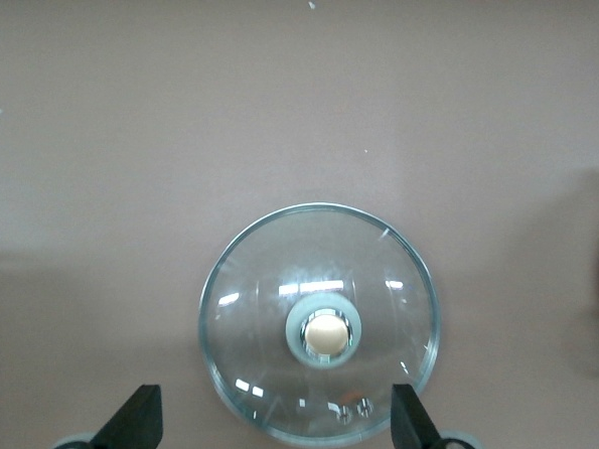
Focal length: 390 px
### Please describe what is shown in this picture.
A round glass lid with a cream-coloured knob rests on a plain, greyish-brown surface, with two dark gripper fingers visible at the bottom edge.

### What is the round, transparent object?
A glass lid

### how much distance between gripper fingers and the lid at pixel 319,322
I need it in centimetres. Roughly is fine.
18

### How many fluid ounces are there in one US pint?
16 US fluid ounces

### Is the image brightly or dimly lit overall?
Somewhat dimly lit

